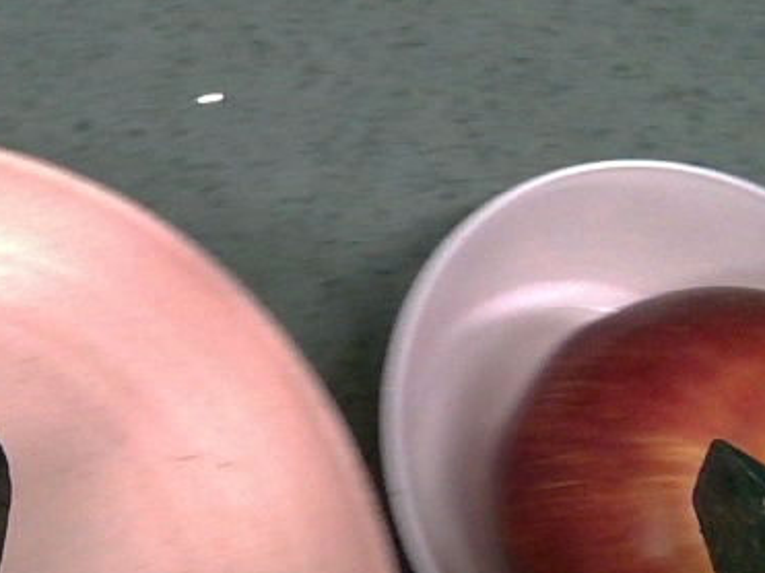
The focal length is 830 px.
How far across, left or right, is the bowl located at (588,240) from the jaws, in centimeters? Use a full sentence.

Compared with the fingertips, the bowl located at (588,240) sits off to the side by 6.6 centimeters to the right.

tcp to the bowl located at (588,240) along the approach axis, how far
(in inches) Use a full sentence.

Along the gripper's pointing direction, the bowl located at (588,240) lies ahead of the fingertips by 3.9 inches.

